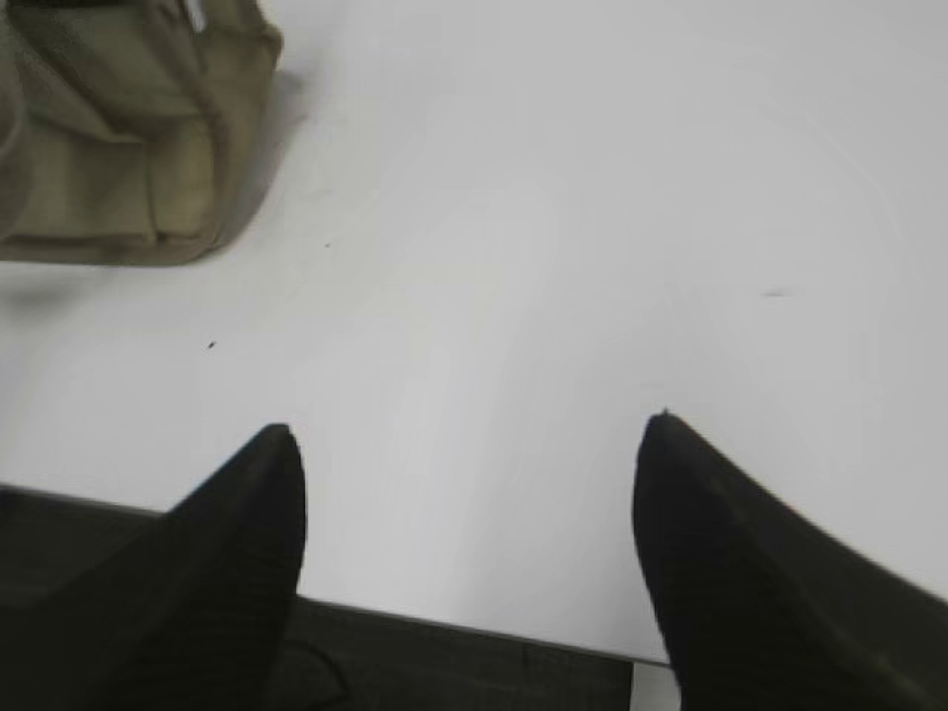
Question: The yellow bag at pixel (120, 147) - right of the hand or not? Reply YES or NO.
Answer: NO

Question: So how far away from us is the yellow bag at pixel (120, 147) in this picture?
Answer: 354mm

